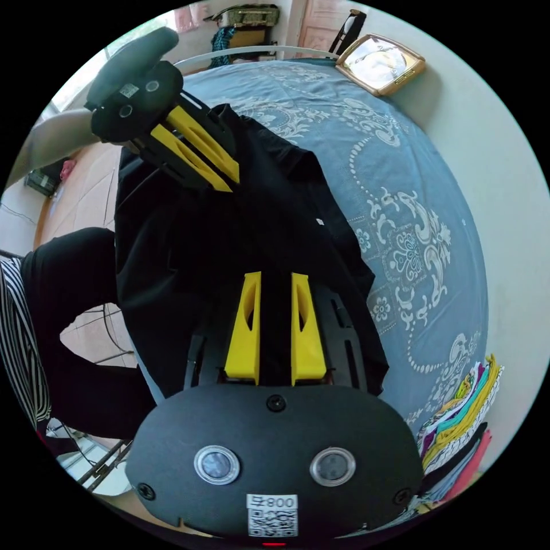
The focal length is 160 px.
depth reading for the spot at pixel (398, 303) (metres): 0.262
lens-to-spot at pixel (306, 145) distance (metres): 0.282
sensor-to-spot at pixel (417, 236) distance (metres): 0.279
